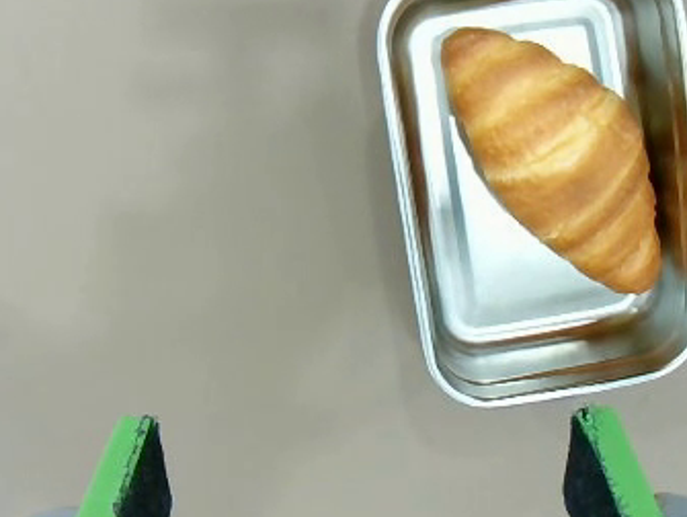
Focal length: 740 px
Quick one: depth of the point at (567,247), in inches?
12.4 in.
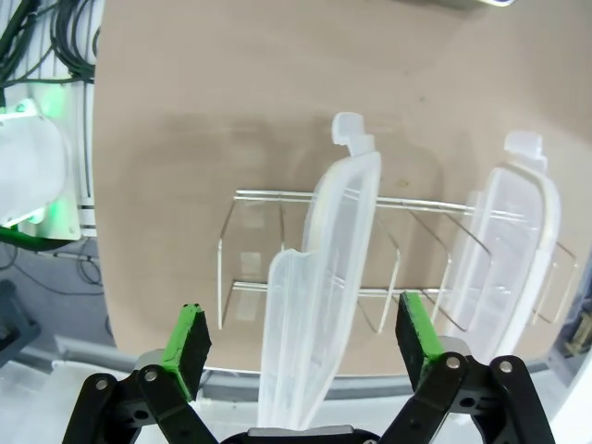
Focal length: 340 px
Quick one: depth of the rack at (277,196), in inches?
11.4 in.
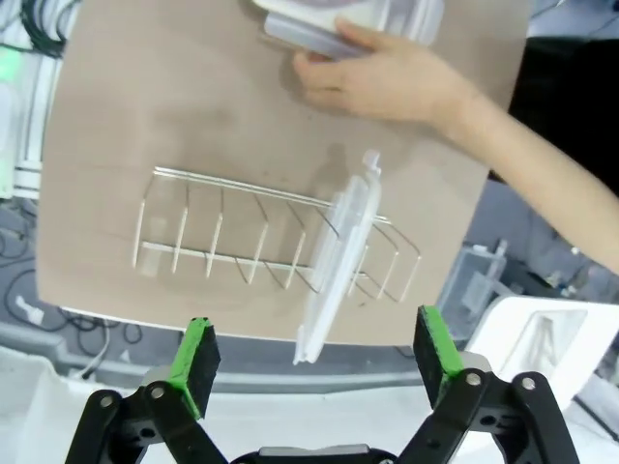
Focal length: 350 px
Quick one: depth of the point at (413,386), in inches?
83.7 in.
